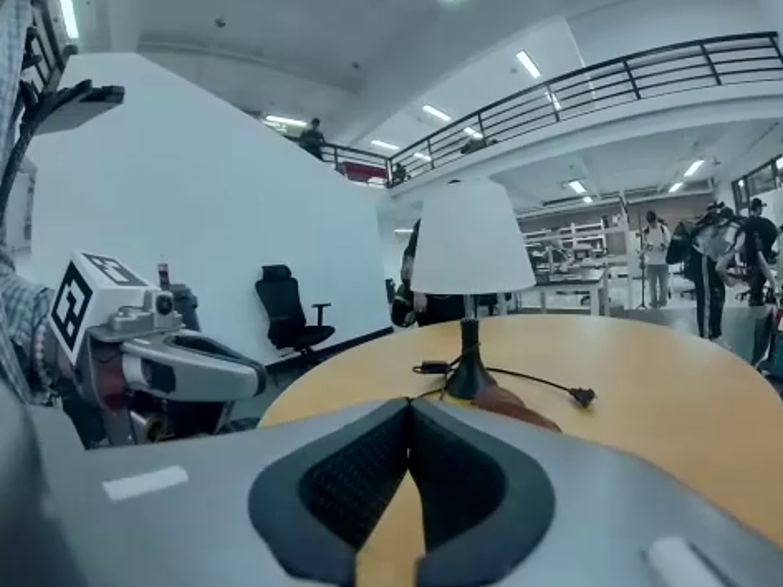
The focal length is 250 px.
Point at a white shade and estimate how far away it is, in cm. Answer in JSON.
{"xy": [470, 243], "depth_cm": 33.9}
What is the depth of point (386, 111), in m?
5.194
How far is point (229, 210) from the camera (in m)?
1.962
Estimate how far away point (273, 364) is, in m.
2.168
